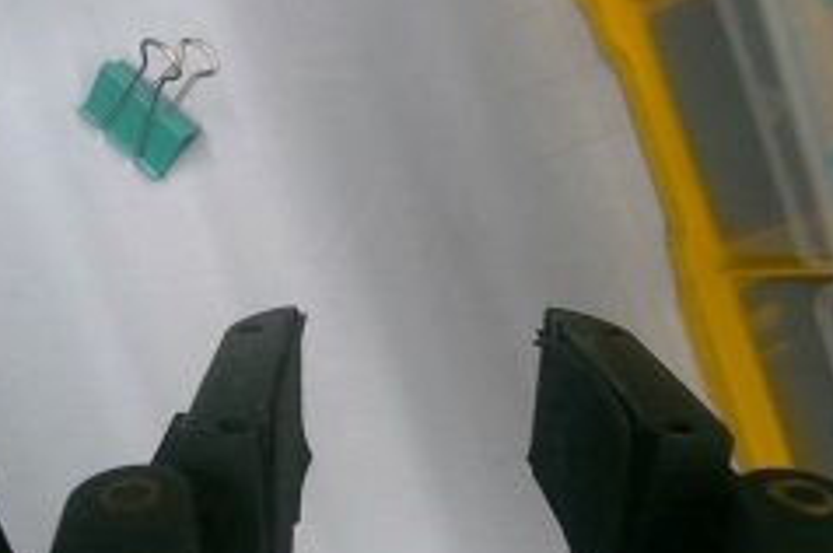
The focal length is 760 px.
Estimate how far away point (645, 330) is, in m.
0.35
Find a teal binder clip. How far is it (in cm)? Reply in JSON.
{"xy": [152, 131], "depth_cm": 30.5}
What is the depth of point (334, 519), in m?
0.34
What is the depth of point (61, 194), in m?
0.32
